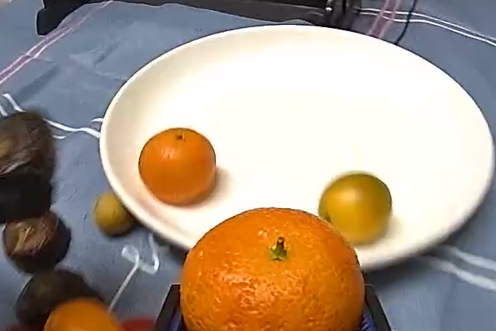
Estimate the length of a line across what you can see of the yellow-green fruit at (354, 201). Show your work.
Real size: about 4.0 cm
Edges: (332, 180), (387, 232)
Size in the image = sqrt((387 - 332)^2 + (232 - 180)^2) = 76 px
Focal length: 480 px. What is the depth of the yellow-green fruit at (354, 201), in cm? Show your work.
Distance = focal length * real size / size in the image = 480 * 4.0 / 76 = 25.3 cm
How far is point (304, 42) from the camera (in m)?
0.396
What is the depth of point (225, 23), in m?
0.485
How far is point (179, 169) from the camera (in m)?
0.265
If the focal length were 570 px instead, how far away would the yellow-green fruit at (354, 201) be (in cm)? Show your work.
Distance = focal length * real size / size in the image = 570 * 4.0 / 76 = 30.0 cm
